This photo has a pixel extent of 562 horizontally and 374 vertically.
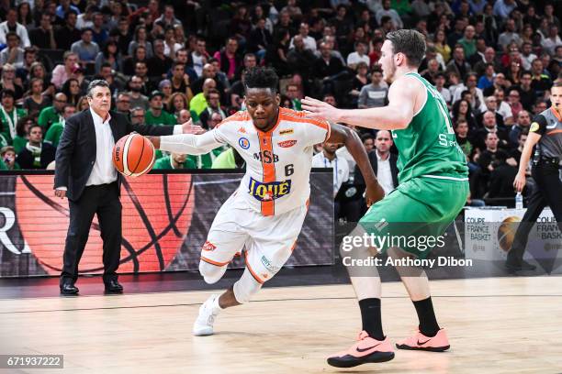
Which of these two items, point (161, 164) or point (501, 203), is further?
point (501, 203)

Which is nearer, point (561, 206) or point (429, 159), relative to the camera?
point (429, 159)

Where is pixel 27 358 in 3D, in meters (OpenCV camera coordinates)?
(-1.56, 1.06, 11.05)

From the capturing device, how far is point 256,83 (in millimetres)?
12797

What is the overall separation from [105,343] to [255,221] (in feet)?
5.14

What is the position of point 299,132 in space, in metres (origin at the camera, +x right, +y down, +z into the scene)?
(0.14, -0.40, 13.18)

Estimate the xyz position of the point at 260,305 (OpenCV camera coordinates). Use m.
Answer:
(-0.19, 1.12, 16.89)

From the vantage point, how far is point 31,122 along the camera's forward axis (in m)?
26.2

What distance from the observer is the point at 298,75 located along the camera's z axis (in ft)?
111

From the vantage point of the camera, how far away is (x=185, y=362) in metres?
11.2

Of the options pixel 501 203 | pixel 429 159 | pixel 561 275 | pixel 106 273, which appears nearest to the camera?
pixel 429 159

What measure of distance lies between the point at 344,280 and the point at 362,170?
8.76 metres

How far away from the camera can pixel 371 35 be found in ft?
132

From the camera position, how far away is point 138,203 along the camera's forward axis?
72.1 ft

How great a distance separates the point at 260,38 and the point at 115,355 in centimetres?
2540

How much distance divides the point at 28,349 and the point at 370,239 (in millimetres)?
2468

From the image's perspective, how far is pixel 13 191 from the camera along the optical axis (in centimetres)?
2108

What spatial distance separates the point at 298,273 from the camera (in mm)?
22141

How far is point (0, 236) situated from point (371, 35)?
20538 mm

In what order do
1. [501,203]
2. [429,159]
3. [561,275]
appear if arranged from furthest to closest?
1. [501,203]
2. [561,275]
3. [429,159]

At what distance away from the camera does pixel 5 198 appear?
21.0m

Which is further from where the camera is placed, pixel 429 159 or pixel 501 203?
pixel 501 203

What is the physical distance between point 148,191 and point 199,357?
419 inches
